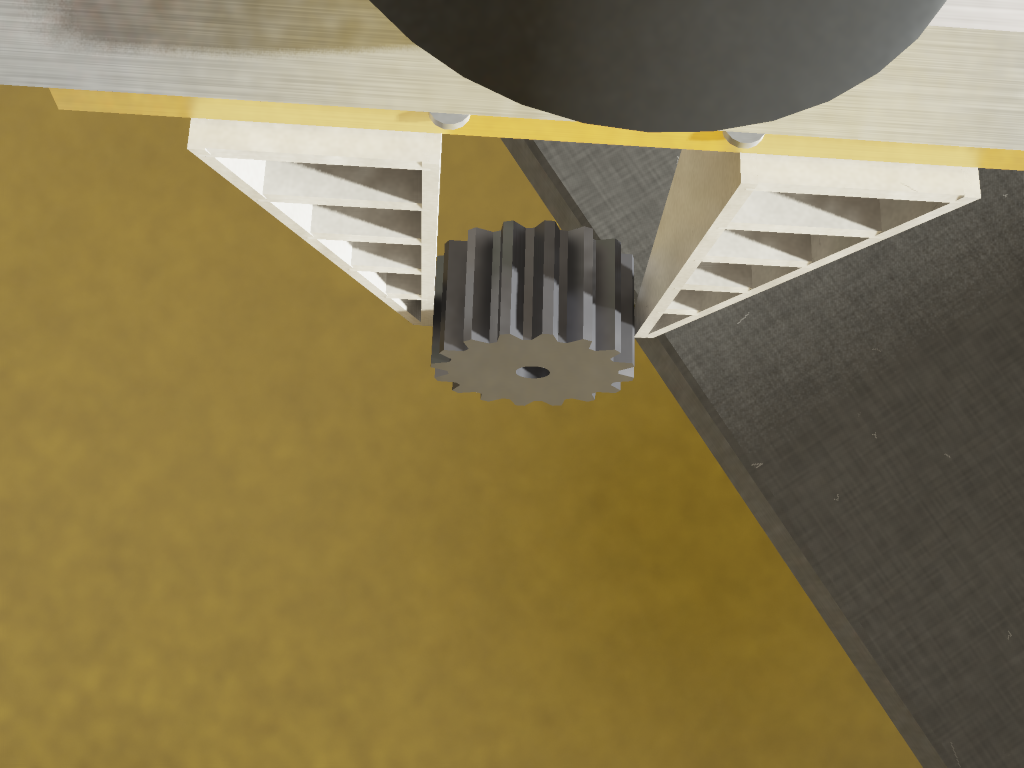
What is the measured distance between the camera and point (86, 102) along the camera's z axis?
0.150 m

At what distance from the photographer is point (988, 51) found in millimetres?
131

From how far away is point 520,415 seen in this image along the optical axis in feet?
4.360

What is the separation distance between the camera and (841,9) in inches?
3.93

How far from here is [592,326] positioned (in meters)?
0.220

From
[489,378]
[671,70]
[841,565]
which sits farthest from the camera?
[841,565]

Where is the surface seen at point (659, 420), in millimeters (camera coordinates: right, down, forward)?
(149, 37, 1330)

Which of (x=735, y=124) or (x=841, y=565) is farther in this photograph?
(x=841, y=565)

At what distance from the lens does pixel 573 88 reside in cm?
10.8

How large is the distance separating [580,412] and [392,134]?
1.181m

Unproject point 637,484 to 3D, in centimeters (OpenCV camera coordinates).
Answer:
(12.6, 10.1, 131.7)

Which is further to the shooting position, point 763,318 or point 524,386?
point 763,318

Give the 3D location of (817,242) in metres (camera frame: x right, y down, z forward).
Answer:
(0.043, -0.020, 0.185)

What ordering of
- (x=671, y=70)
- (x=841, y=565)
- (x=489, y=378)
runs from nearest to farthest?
(x=671, y=70) < (x=489, y=378) < (x=841, y=565)

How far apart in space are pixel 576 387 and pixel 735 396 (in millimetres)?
158

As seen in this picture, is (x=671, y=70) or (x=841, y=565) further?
(x=841, y=565)

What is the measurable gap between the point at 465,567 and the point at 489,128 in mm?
1165

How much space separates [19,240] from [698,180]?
4.261 feet

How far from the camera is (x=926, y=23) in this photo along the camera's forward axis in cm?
11.6

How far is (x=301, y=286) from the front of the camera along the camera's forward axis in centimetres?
135.3

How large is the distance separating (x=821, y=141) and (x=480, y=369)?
3.54 inches

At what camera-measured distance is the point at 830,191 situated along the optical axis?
157 millimetres
